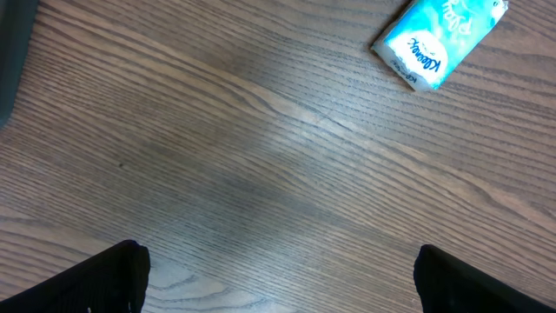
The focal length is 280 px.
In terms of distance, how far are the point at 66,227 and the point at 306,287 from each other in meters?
0.20

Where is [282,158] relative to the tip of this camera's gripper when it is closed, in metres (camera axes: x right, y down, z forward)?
(0.004, -0.032, 0.127)

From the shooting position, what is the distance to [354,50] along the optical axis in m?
0.21

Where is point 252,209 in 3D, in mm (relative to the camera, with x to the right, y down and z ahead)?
(-21, 42, 227)

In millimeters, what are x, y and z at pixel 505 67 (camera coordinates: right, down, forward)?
(180, -71, 222)

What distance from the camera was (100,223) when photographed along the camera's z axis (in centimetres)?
22.2

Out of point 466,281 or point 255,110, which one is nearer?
point 466,281

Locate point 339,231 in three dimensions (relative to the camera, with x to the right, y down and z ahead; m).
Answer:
(0.050, 0.062, 0.234)

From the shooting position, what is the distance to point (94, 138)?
21.2 cm

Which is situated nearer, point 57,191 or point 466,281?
point 466,281

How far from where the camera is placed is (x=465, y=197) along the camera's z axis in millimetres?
235

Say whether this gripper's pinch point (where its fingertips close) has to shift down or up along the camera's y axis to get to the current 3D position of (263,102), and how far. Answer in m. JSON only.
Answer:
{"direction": "up", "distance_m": 0.075}

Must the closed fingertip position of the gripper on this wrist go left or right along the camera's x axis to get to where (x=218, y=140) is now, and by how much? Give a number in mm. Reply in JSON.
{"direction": "left", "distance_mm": 46}

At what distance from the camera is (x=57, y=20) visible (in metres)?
0.20

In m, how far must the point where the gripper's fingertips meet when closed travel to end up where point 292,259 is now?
0.15

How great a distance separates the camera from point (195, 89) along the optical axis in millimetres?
211

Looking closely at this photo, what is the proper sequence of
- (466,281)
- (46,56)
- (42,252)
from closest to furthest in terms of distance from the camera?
(466,281)
(46,56)
(42,252)

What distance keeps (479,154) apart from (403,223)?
8.5 centimetres

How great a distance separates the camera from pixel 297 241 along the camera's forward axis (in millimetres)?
233

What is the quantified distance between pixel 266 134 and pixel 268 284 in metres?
0.13

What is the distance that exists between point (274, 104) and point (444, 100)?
0.14 m

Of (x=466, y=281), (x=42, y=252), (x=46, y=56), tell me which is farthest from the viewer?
(x=42, y=252)

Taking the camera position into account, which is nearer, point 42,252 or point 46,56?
point 46,56

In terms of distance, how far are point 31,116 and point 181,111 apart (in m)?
0.11

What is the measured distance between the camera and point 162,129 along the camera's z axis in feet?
0.70

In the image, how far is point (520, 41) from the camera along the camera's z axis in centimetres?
22.0
